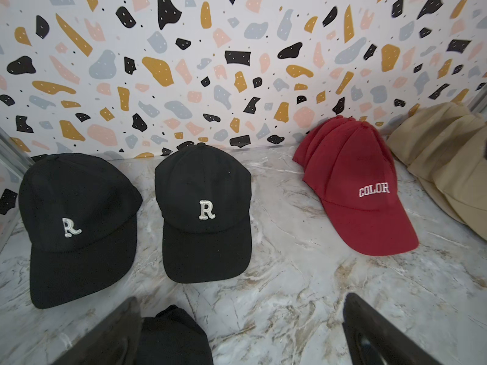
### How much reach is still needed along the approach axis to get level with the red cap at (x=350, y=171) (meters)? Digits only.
0.292

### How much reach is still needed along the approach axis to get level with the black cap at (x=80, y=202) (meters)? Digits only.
0.224

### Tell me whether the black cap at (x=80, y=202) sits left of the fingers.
Yes

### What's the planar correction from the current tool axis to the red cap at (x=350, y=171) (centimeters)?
20.7 right / 5.6 down

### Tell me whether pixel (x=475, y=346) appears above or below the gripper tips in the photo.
Below

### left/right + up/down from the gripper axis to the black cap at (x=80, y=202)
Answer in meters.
0.259 left / 0.077 down

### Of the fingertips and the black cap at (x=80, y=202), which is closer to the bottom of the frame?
The fingertips

